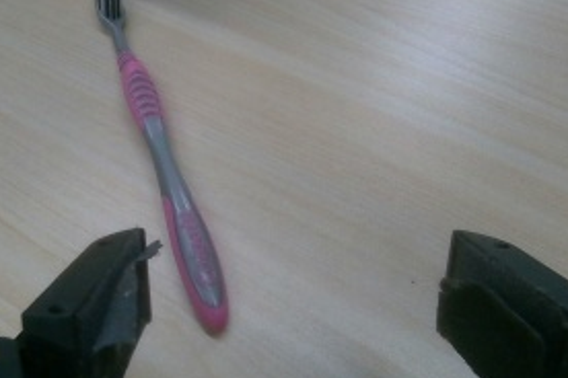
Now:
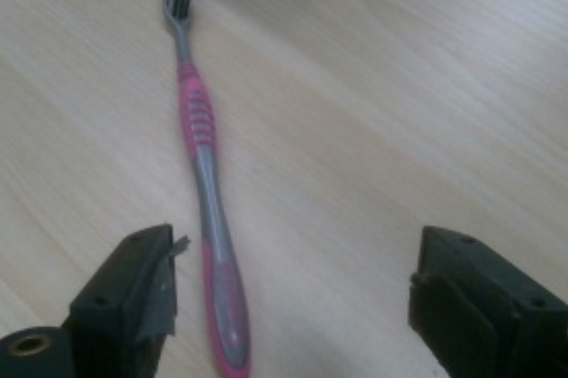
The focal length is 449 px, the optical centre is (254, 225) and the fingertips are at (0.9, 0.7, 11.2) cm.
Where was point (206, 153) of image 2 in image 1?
[154, 122]
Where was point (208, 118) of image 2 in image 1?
[152, 93]
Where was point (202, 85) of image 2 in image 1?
[142, 67]
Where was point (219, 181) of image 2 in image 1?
[171, 148]
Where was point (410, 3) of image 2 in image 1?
out of view
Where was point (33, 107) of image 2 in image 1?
out of view
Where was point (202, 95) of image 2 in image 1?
[143, 74]
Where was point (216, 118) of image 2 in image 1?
[161, 95]
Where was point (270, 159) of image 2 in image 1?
[219, 122]
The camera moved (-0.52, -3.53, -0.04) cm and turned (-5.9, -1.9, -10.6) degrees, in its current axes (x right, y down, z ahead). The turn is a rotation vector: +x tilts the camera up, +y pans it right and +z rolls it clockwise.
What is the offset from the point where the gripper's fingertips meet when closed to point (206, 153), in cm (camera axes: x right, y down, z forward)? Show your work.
Same point in image 1: (154, 122)
Lens distortion: small
Corrected for the turn = (154, 122) rotated by (5.9, 1.9, 10.6) degrees = (192, 57)
Disparity in y = 57 - 153 = -96 px
Pixels from centre = 57 - 225 = -168 px
Depth = (focal length · move down - pixels from centre · move ahead) / disparity = (449 · (-3.53) - (-168) · (-0.04)) / (-96) = (-1584.97 - 6.72) / (-96) = -1591.69 / (-96) = 16.6 cm
Right of the camera = (x - centre x) · depth / focal length = (206 - 254) · 16.6 / 449 = -1.8 cm
Down from the camera = (y - centre y) · depth / focal length = (153 - 225) · 16.6 / 449 = -2.7 cm
Offset = (right, down, depth) - fingertips = (-1.8, -2.7, 16.6) - (0.9, 0.7, 11.2) = (-2.7, -3.4, 5.4) cm
Is that point where the fingertips would close? no
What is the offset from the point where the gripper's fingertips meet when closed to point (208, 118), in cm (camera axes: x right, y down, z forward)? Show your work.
Same point in image 1: (152, 93)
Lens distortion: small
Corrected for the turn = (152, 93) rotated by (5.9, 1.9, 10.6) degrees = (195, 26)
Disparity in y = 26 - 118 = -92 px
Pixels from centre = 26 - 225 = -199 px
Depth = (focal length · move down - pixels from centre · move ahead) / disparity = (449 · (-3.53) - (-199) · (-0.04)) / (-92) = (-1584.97 - 7.96) / (-92) = -1592.93 / (-92) = 17.3 cm
Right of the camera = (x - centre x) · depth / focal length = (208 - 254) · 17.3 / 449 = -1.8 cm
Down from the camera = (y - centre y) · depth / focal length = (118 - 225) · 17.3 / 449 = -4.1 cm
Offset = (right, down, depth) - fingertips = (-1.8, -4.1, 17.3) - (0.9, 0.7, 11.2) = (-2.7, -4.8, 6.1) cm
Is that point where the fingertips would close? no
